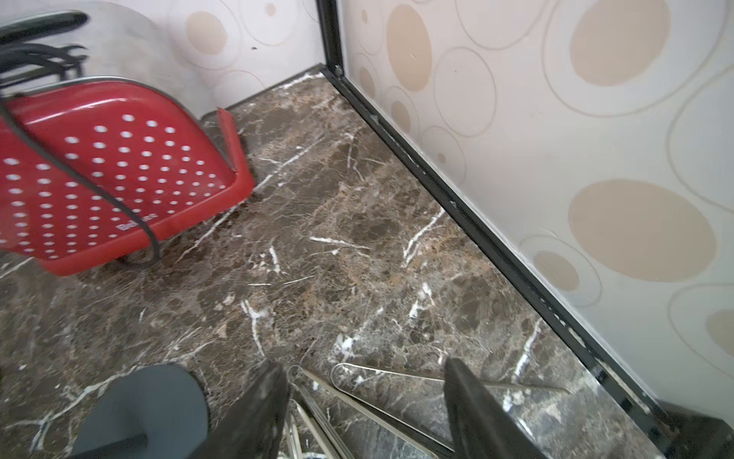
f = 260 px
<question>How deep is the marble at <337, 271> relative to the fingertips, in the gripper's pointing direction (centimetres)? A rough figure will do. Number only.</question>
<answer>21</answer>
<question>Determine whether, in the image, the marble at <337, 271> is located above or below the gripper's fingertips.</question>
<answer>above</answer>
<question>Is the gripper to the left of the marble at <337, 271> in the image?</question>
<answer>no</answer>
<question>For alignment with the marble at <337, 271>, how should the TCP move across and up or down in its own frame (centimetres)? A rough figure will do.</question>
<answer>left by 4 / down by 11</answer>
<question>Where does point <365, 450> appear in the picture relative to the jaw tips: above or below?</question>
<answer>below</answer>
